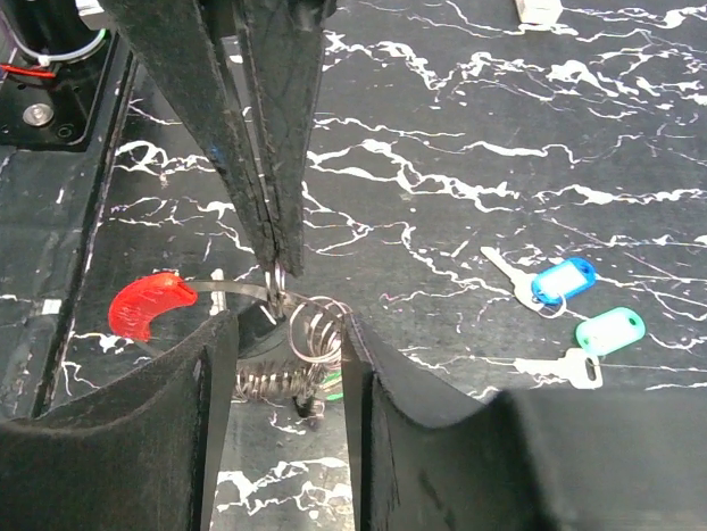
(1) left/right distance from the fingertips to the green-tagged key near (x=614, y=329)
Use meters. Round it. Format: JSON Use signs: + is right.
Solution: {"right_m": 0.20}
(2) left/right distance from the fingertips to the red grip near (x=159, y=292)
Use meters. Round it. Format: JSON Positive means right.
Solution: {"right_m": -0.05}
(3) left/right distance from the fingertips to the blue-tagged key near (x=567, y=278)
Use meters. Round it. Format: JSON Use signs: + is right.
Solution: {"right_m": 0.18}
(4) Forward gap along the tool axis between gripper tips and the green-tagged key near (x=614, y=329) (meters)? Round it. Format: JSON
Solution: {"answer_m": 0.08}
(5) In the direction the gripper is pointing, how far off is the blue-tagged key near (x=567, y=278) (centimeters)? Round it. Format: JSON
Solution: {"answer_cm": 11}
